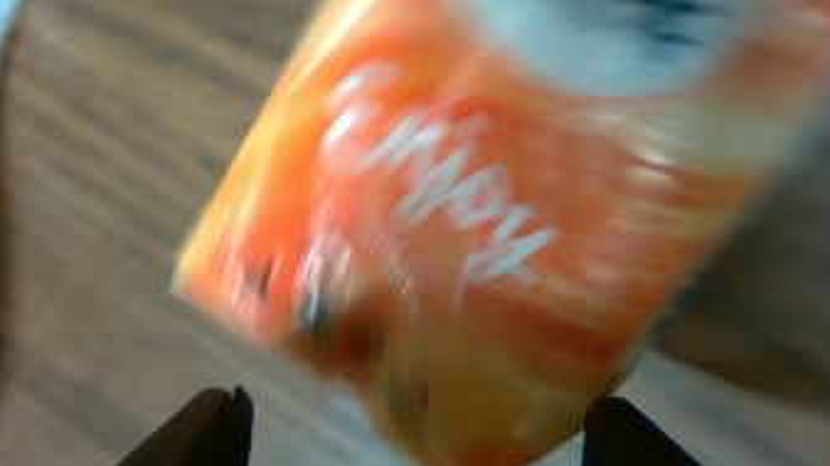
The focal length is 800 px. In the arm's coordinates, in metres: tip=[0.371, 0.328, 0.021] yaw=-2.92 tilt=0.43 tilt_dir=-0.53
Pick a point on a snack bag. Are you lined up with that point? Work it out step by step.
Snack bag: pixel (424, 242)
Spot straight below the gripper: (477, 353)
Offset right in the picture ≈ 0.004 m
Offset up in the picture ≈ 0.026 m
Picture right, in the arm's axes = (cos(yaw), sin(yaw)) = (cos(-2.92), sin(-2.92)) = (-0.976, -0.220)
Picture up, in the arm's axes = (-sin(yaw), cos(yaw)) = (0.220, -0.976)
Move = offset right × picture right + offset up × picture up = 0.004 × (-0.976, -0.220) + 0.026 × (0.220, -0.976) = (0.002, -0.026) m
Target = tip + move = (0.371, 0.328) + (0.002, -0.026) = (0.373, 0.302) m
Length of the move = √(0.002² + (-0.026)²) = 0.026 m
Lined up (within 0.02 m)? 0.026 ≥ 0.02, so no
